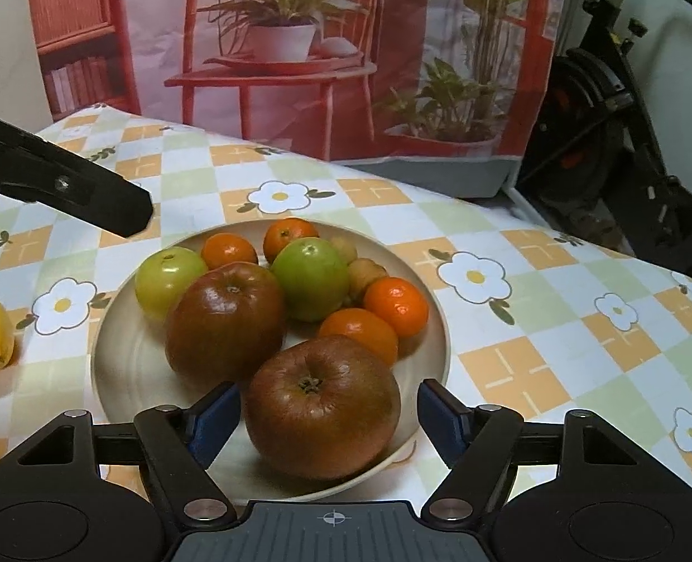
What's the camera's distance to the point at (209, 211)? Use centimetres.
roughly 33.7 cm
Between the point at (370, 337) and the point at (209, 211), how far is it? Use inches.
roughly 8.1 in
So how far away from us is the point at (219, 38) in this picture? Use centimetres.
roughly 71.2 cm
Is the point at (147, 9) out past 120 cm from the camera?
no
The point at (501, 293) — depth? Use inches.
roughly 11.1 in
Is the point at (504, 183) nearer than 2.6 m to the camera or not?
yes
